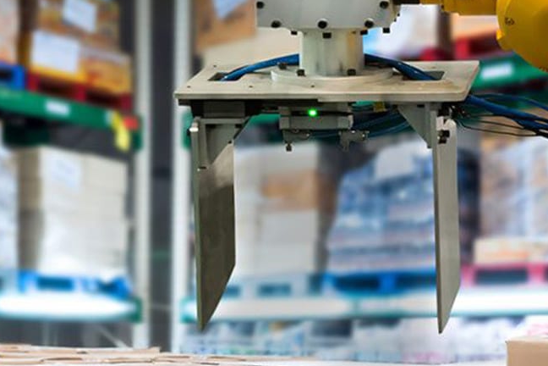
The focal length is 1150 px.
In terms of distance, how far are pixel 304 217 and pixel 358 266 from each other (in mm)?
350

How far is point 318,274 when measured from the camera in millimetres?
5103

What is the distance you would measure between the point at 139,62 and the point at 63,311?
1.57m

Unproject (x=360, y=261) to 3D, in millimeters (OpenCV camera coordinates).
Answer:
(372, 337, 4971)

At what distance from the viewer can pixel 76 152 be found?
552 cm

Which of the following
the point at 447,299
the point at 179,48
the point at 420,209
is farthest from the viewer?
the point at 179,48

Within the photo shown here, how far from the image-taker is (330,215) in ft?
17.0

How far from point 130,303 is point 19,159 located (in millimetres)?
983

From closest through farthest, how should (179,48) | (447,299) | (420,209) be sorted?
(447,299) → (420,209) → (179,48)

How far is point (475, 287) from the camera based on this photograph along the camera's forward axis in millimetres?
4672

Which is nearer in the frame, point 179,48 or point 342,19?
point 342,19

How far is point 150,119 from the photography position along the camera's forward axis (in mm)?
7174

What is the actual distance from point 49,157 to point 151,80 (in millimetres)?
2094

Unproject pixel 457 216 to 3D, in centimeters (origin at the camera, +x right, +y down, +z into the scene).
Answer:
(19, 4, 124)

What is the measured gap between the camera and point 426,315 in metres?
4.76

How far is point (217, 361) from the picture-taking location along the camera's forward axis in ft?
5.49

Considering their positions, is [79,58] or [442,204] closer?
[442,204]

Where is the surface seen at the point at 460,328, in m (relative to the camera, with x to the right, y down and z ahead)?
(0.77, 0.60, 4.78)

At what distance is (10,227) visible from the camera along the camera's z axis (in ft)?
16.8

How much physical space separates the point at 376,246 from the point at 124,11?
296cm

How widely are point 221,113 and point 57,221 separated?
4250 mm

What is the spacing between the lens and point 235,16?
558 cm
